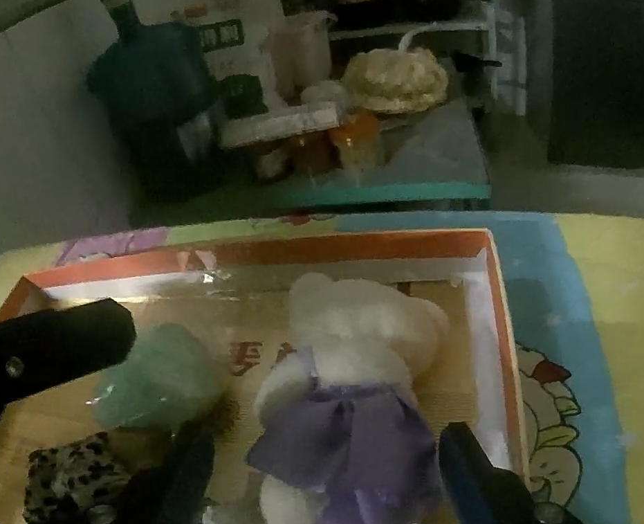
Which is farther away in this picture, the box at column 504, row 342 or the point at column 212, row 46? the point at column 212, row 46
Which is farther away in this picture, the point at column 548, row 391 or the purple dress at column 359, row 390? the point at column 548, row 391
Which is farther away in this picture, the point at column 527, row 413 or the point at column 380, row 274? the point at column 380, row 274
